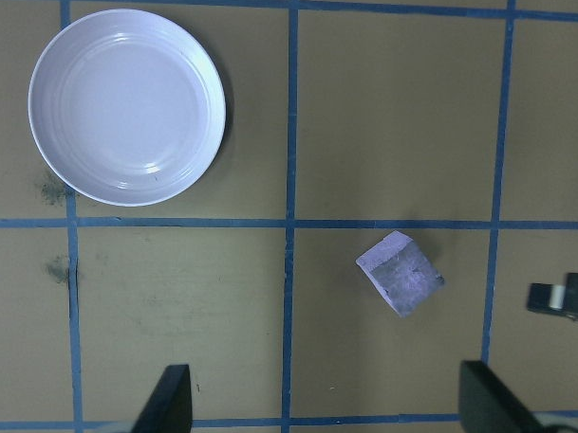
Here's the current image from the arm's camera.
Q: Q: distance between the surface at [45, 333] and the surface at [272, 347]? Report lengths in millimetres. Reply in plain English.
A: Somewhere around 257 mm.
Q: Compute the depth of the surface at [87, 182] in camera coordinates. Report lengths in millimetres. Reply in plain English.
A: I'd say 463 mm.
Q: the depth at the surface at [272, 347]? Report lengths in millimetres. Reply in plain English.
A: The surface at [272, 347] sits about 513 mm away.
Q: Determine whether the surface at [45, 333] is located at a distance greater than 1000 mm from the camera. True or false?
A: false
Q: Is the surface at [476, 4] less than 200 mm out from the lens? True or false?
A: false
